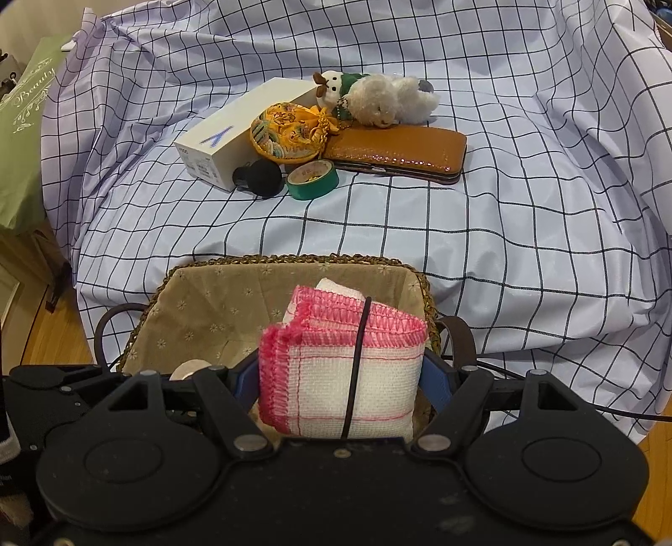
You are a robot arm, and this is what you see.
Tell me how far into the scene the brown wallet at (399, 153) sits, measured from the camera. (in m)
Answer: 0.284 m
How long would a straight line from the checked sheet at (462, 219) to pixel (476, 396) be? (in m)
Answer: 0.200 m
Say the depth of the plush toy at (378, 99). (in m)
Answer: 0.279 m
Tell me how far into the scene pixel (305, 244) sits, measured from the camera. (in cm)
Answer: 27.0 cm
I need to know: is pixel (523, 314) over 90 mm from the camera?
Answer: yes
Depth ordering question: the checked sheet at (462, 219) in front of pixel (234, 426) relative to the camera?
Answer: no
